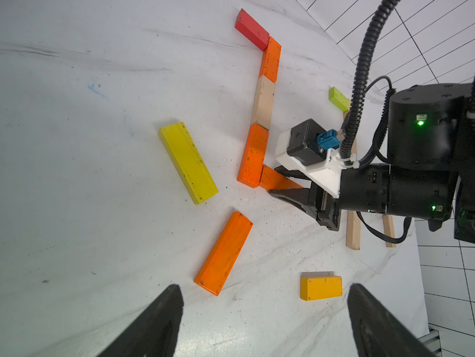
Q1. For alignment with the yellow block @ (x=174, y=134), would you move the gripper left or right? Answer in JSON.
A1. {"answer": "left"}

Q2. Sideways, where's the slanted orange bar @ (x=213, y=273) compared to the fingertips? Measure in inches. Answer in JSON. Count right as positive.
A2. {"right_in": -2.0}

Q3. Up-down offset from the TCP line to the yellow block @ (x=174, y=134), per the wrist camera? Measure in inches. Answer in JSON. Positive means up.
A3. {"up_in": 1.1}

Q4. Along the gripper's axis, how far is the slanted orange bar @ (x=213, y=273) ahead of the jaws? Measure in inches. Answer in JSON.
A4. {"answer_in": 3.6}

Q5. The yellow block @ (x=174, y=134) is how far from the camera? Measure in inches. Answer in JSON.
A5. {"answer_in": 8.8}

